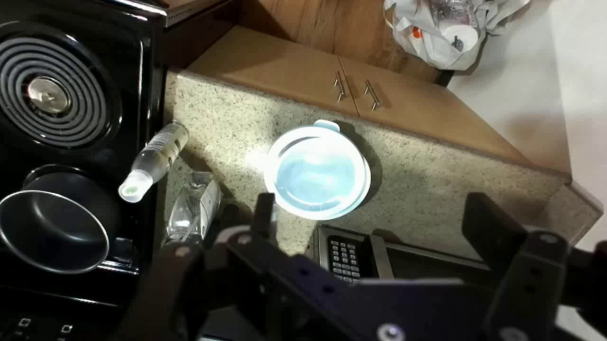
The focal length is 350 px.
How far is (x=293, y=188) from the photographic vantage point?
0.673m

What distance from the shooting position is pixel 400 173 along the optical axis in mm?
744

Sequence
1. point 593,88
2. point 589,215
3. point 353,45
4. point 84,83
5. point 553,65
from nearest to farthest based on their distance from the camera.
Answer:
1. point 84,83
2. point 589,215
3. point 593,88
4. point 553,65
5. point 353,45

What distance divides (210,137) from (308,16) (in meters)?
0.881

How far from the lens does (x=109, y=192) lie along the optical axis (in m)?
0.691

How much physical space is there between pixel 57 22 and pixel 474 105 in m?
1.159

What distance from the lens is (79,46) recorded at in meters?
0.556

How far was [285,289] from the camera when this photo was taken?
0.285 ft

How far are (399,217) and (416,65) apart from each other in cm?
89.1

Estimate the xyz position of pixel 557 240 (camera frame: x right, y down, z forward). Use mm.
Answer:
(83, 23, 114)

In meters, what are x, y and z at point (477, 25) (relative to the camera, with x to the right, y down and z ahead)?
(0.506, -0.431, 1.026)

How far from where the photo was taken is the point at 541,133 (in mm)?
872

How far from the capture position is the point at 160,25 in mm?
575

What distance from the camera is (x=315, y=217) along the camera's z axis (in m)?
0.670

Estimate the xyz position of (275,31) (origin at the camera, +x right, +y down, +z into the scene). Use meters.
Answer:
(-0.122, -0.559, 1.389)

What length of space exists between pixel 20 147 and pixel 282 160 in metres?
0.489

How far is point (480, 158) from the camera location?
2.376 feet

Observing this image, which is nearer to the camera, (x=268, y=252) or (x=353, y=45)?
(x=268, y=252)

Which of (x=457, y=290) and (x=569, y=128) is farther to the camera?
(x=569, y=128)

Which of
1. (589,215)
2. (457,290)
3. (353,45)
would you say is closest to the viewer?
(457,290)

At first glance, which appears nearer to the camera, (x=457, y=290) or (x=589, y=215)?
(x=457, y=290)

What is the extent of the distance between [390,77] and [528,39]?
428 millimetres

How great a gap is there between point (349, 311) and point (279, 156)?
21.95 inches
